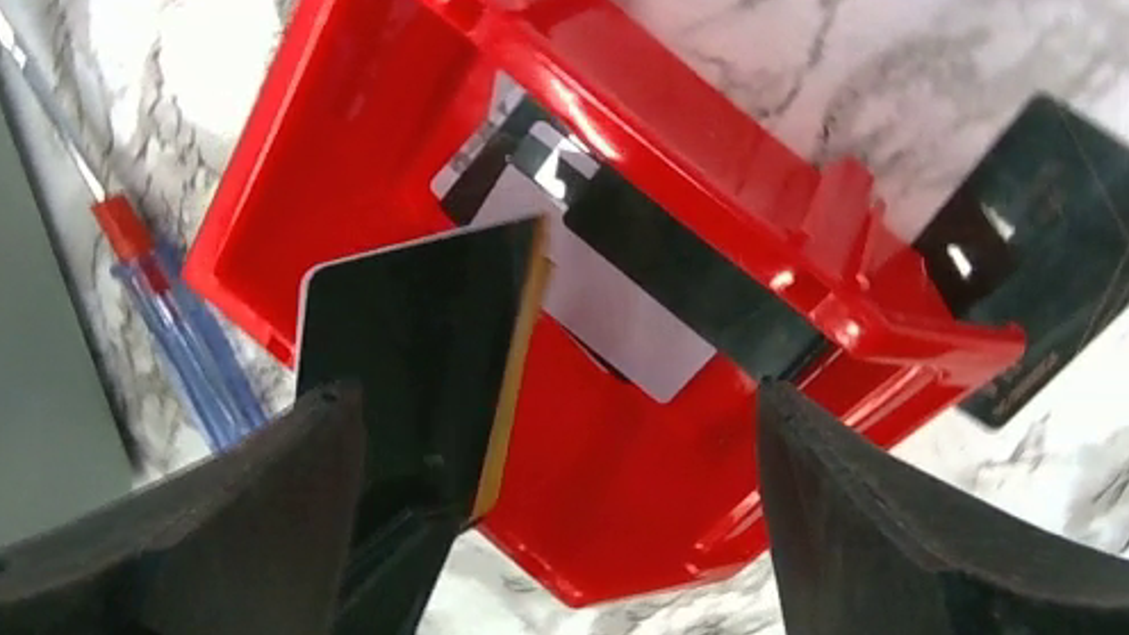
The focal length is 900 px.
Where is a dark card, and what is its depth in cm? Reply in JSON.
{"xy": [1066, 221], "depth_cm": 22.9}
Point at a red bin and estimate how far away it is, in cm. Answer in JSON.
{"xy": [458, 80], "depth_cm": 27.2}
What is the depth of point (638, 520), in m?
0.261
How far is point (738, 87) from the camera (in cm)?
24.5
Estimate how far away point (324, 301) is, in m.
0.147
